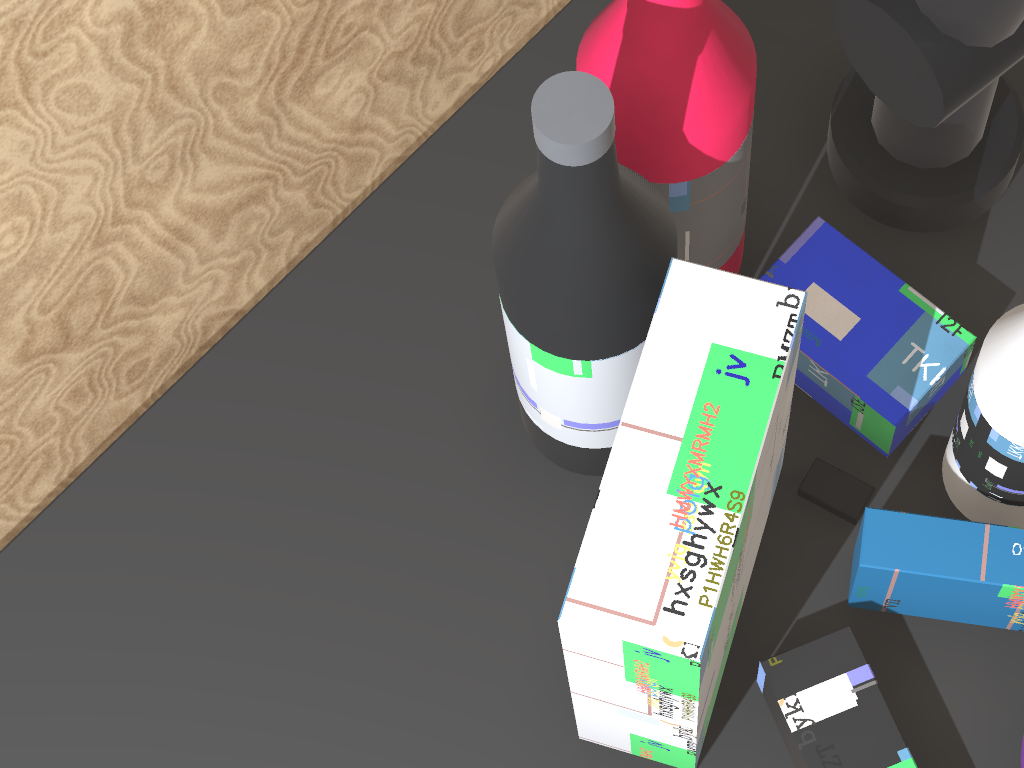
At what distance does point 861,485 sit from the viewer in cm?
103.5

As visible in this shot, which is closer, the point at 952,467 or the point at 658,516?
the point at 658,516

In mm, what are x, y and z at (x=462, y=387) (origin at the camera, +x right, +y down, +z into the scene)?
(-24, 2, 1077)

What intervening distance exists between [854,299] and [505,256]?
0.221 metres

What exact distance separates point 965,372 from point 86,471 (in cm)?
43.1

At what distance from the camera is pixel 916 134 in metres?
1.036

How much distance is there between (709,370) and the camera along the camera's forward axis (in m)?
0.846

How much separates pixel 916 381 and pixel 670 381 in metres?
0.211

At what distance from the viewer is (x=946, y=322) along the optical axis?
102.4 cm

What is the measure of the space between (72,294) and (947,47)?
547mm

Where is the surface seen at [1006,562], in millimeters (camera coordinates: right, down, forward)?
(216, 78, 956)

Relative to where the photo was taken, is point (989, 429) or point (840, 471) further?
point (840, 471)

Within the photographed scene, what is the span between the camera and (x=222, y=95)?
1.236 meters

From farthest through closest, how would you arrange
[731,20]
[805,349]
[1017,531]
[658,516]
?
[805,349] > [1017,531] > [731,20] > [658,516]

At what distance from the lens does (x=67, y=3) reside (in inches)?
41.80

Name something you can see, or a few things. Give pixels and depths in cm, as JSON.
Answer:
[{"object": "box", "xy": [681, 512], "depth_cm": 82.6}]

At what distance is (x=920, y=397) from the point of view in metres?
1.012

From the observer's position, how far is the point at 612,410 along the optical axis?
3.195 ft
